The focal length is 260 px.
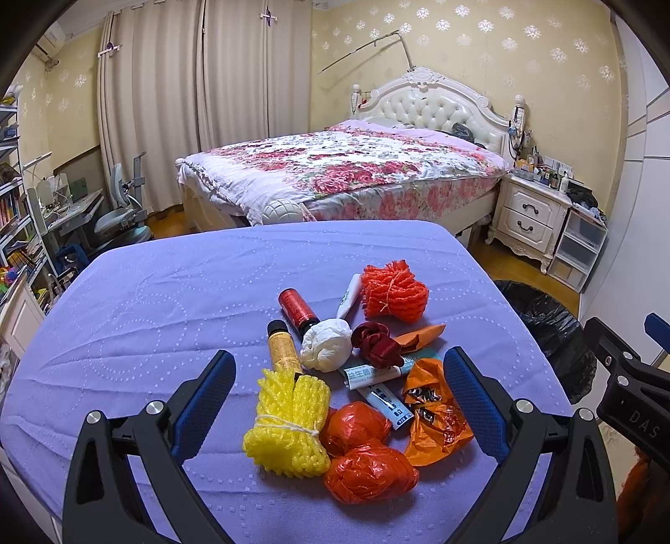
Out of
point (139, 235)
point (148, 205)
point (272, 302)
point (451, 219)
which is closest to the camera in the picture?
point (272, 302)

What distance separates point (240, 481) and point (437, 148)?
1.745 meters

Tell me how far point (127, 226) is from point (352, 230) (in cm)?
207.7

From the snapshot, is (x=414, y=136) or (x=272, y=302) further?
(x=414, y=136)

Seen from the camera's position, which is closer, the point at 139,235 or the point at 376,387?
the point at 376,387

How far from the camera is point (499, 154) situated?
155.7 centimetres

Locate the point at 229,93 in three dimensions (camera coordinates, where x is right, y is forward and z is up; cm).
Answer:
(-113.9, 196.9, 197.2)

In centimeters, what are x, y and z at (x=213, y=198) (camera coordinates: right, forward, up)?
(-42.8, 77.5, 28.4)

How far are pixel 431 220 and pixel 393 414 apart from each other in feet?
3.180

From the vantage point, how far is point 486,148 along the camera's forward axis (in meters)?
1.583

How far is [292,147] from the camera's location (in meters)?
1.214

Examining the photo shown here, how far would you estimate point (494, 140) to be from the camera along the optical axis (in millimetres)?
1538

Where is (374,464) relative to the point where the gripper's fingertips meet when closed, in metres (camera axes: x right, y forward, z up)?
(0.020, -0.018, -0.064)

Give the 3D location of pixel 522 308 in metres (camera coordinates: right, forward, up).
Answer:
(0.368, 0.415, -0.054)

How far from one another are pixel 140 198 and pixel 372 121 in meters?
2.233

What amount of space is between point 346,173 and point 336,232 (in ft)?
1.235

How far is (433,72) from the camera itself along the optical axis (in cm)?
158.9

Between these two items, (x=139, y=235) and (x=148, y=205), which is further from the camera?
(x=148, y=205)

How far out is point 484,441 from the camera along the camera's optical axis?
6.2 centimetres

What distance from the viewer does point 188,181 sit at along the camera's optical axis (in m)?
1.298

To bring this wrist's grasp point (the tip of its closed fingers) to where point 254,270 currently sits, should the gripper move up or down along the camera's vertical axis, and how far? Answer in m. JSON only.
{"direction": "up", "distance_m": 0.049}

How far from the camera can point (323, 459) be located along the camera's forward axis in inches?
4.92

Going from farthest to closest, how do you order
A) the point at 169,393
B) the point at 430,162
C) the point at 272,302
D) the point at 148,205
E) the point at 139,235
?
the point at 148,205 → the point at 139,235 → the point at 430,162 → the point at 272,302 → the point at 169,393

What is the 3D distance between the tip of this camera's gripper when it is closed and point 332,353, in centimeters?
6.3

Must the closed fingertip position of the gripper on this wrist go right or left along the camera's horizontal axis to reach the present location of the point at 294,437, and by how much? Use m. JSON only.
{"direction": "left", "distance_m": 0.025}

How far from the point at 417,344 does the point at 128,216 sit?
2211mm

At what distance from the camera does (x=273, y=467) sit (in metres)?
0.130
